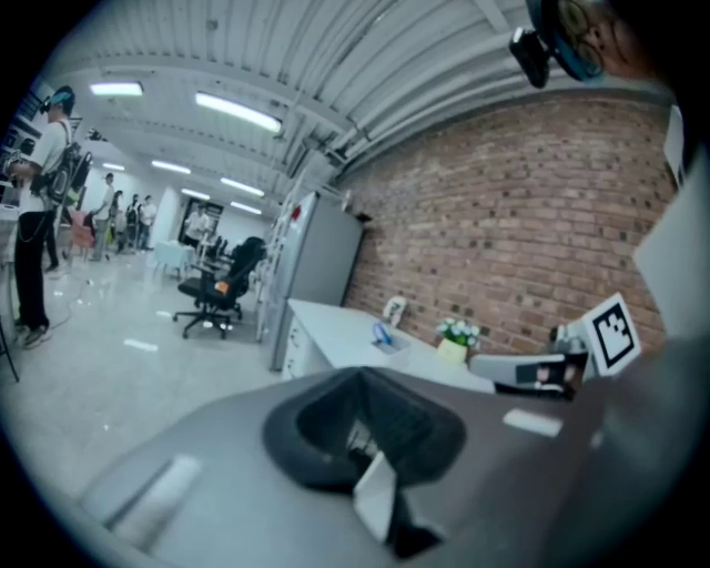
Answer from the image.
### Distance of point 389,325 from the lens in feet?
3.3 ft

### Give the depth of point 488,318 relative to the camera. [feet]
2.1 ft

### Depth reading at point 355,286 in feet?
4.9 ft

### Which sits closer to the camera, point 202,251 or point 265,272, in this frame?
Point 265,272

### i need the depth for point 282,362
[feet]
4.1 ft

